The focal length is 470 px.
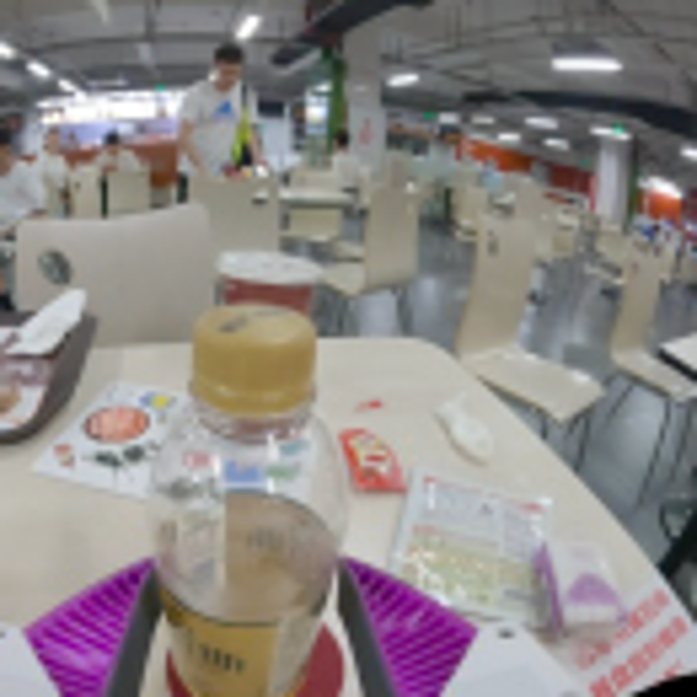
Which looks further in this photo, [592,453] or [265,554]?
[592,453]

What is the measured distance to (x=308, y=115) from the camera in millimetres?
6531

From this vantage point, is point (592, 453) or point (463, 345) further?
point (592, 453)

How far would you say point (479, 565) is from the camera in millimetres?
273

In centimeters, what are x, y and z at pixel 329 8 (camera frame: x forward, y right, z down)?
(449.2, 2.7, -408.9)

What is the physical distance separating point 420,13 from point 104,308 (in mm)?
5866

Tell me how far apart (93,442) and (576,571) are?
35.8cm

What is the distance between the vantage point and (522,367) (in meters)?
1.313

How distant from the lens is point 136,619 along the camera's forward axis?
0.311 ft

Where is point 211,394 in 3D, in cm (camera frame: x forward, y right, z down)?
(9.1, -2.7, 0.9)

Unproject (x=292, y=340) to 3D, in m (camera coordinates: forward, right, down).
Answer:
(0.091, -0.011, -0.002)

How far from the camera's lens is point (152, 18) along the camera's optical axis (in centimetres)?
483.6

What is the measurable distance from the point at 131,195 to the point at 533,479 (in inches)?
144.53

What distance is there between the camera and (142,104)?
20.189 feet

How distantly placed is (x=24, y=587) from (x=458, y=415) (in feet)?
1.282

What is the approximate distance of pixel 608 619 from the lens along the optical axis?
0.190 metres

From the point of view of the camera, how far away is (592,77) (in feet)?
16.232

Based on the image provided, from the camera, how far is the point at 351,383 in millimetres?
484

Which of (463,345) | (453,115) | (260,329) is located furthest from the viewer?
(453,115)

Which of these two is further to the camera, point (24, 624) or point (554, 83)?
point (554, 83)

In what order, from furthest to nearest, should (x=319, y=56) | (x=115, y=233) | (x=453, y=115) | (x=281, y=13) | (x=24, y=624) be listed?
(x=453, y=115)
(x=319, y=56)
(x=281, y=13)
(x=115, y=233)
(x=24, y=624)

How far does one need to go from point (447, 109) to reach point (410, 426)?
8.067 metres

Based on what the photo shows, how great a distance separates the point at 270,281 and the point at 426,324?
8.644 ft
